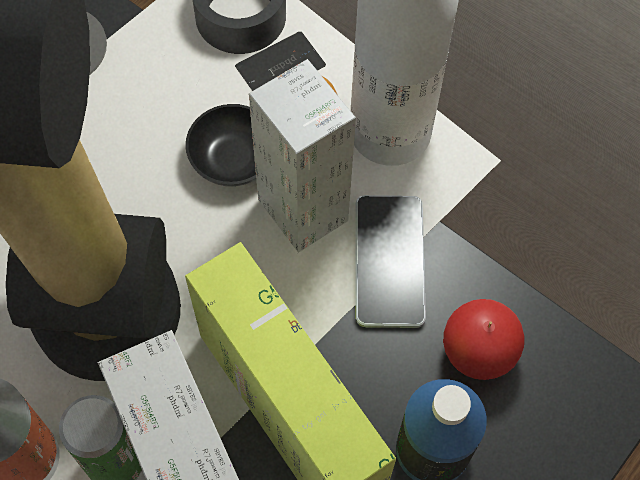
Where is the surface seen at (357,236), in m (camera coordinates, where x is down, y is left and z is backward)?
(-0.004, -0.038, -1.132)

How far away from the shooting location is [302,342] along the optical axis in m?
0.929

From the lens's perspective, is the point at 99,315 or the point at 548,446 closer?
the point at 99,315

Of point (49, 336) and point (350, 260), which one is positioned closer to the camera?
point (49, 336)

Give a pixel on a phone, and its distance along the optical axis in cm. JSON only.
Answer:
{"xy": [389, 261], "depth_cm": 112.0}

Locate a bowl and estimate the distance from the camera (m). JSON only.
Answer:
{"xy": [223, 145], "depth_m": 1.178}

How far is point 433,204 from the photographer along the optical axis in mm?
1157

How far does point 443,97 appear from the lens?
5.493 feet

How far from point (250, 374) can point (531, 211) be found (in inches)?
36.43

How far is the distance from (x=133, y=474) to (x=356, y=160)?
396 mm

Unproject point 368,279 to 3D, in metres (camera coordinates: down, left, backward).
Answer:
(0.039, -0.048, -1.112)

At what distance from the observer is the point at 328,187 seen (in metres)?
1.045

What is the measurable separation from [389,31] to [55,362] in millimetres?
439

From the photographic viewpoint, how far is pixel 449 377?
1080 millimetres

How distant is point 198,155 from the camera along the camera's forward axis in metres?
1.165

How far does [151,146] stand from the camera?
1.182 metres

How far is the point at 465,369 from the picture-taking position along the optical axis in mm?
1041

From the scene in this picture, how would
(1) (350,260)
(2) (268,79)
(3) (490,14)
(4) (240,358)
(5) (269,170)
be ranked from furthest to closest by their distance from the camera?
1. (3) (490,14)
2. (2) (268,79)
3. (1) (350,260)
4. (5) (269,170)
5. (4) (240,358)

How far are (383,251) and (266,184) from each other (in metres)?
0.137
